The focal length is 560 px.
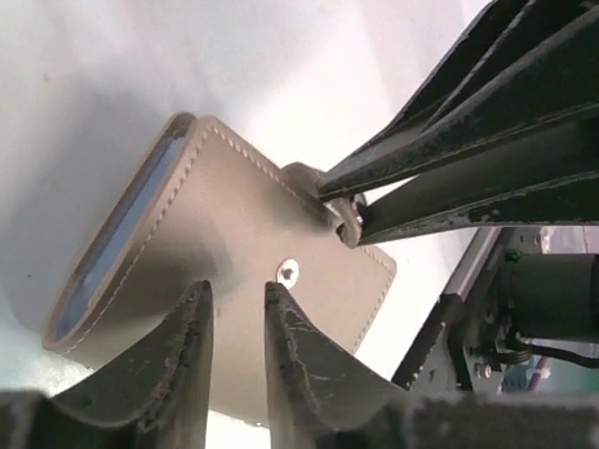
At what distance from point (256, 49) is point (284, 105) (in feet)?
0.09

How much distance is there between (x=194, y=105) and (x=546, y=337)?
1.066ft

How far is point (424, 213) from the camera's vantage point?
15.2 cm

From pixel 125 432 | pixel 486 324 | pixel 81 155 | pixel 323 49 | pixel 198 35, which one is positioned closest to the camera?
pixel 125 432

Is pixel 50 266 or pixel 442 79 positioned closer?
pixel 50 266

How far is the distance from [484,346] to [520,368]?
0.10 m

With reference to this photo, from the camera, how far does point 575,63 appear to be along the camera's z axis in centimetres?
11.5

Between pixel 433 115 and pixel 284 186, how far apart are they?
0.148 ft

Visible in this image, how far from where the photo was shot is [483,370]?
0.37 m

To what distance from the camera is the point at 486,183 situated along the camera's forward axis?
0.14 m

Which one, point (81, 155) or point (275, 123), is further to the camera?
point (275, 123)

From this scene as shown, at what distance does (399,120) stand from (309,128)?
0.09 m

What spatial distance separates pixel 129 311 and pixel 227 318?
33 mm

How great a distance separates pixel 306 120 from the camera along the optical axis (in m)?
0.25

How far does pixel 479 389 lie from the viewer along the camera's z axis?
376 millimetres

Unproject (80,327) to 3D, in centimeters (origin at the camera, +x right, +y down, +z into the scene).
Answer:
(-5.3, 2.5, 12.9)

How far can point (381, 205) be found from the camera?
0.17 m

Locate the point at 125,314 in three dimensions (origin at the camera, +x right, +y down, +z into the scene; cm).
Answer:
(-4.4, 2.2, 13.5)

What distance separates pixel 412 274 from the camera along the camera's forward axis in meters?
0.33

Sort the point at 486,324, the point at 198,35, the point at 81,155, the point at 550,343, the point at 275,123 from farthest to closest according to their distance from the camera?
1. the point at 550,343
2. the point at 486,324
3. the point at 275,123
4. the point at 198,35
5. the point at 81,155

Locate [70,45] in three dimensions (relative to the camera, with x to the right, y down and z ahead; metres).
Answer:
(-0.066, -0.052, 0.154)

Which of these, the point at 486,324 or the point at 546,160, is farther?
the point at 486,324

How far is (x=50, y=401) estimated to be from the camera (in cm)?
3.2
